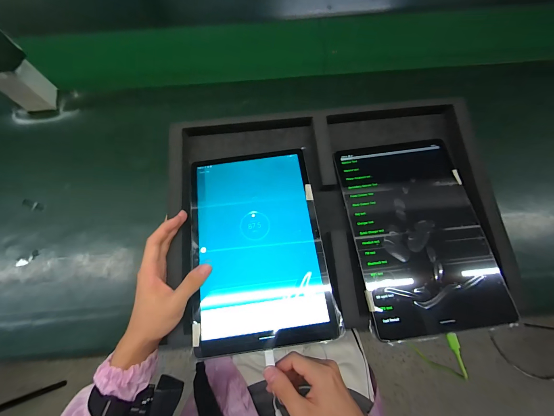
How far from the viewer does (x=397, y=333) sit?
0.30 meters

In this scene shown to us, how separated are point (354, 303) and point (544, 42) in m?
0.56

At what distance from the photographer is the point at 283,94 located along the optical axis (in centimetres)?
41.7

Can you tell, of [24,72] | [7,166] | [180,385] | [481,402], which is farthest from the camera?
[481,402]

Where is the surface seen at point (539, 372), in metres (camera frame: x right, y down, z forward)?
(0.975, 0.612, 0.974)

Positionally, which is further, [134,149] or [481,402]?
[481,402]

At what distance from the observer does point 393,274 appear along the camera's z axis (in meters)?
0.32

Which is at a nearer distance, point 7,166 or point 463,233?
point 463,233

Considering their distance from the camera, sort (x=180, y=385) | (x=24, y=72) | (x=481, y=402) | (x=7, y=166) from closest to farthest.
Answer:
(x=180, y=385) < (x=24, y=72) < (x=7, y=166) < (x=481, y=402)

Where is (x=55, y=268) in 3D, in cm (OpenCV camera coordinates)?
(-30.4, 8.3, 36.1)

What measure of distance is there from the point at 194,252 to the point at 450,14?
0.61 m

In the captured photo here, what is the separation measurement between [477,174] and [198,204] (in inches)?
15.16

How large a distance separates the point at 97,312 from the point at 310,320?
27.7cm

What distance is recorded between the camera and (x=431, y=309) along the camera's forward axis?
304mm

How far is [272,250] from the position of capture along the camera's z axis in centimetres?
33.5

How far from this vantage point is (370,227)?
0.34 meters

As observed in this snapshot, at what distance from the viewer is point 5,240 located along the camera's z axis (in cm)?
37.0

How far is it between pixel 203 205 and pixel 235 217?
0.05 meters

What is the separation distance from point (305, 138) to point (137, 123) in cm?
26.4

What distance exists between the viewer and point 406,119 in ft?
1.34

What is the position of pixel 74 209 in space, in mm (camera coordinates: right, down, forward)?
(-296, 1, 384)

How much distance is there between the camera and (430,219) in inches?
13.61

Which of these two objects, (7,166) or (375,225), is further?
(7,166)
